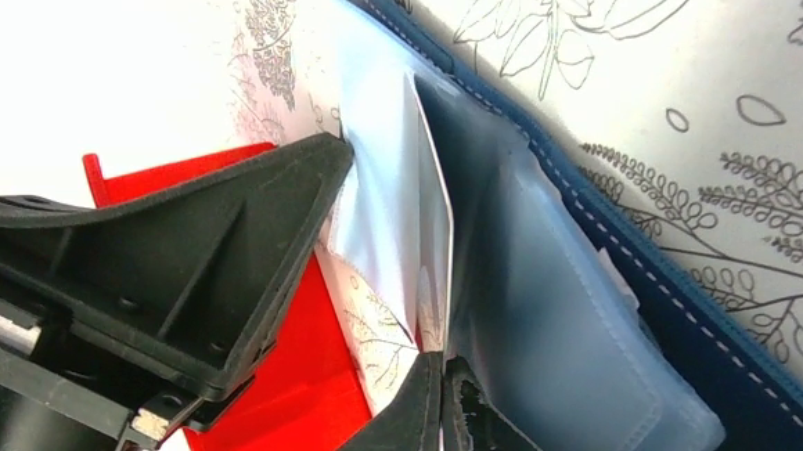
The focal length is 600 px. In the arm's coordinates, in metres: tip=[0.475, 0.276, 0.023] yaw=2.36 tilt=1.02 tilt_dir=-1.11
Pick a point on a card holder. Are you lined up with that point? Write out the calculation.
Card holder: at (787, 436)
Going straight down, the gripper lands at: (503, 343)
Gap right in the image ≈ 0.072 m
Gap up in the image ≈ 0.031 m (measured parallel to the ground, though from here the point appears below the landing spot)
Image right, in the arm's axes = (cos(yaw), sin(yaw)) = (cos(2.36), sin(2.36)) = (-0.710, 0.704)
Image up, in the arm's axes = (-sin(yaw), cos(yaw)) = (-0.704, -0.710)
Move = gap right × image right + gap up × image up = 0.072 × (-0.710, 0.704) + 0.031 × (-0.704, -0.710) = (-0.073, 0.029) m
Goal = tip + move = (0.475, 0.276) + (-0.073, 0.029) = (0.402, 0.305) m
Distance to move = √((-0.073)² + 0.029²) = 0.079 m
Lined up (within 0.02 m)? 0.079 ≥ 0.02, so no
